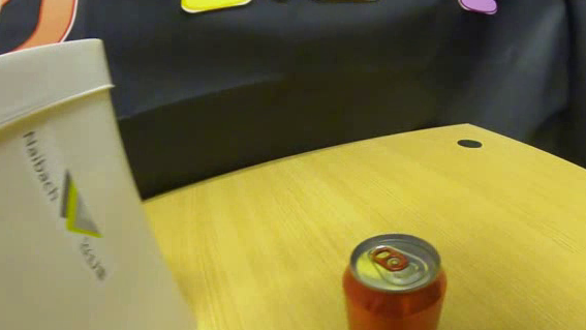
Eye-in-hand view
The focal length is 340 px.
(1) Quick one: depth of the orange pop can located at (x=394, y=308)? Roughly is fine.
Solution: Around 15 centimetres.
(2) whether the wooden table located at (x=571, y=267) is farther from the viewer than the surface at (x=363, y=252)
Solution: Yes.
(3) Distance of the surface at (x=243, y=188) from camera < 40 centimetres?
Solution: No.
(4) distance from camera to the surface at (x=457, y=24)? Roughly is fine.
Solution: Around 63 centimetres.
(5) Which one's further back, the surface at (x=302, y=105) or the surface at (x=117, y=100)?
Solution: The surface at (x=302, y=105).
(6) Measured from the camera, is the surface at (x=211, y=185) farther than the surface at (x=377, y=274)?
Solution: Yes.
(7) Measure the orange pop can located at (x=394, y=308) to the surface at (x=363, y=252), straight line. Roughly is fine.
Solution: Around 4 centimetres.
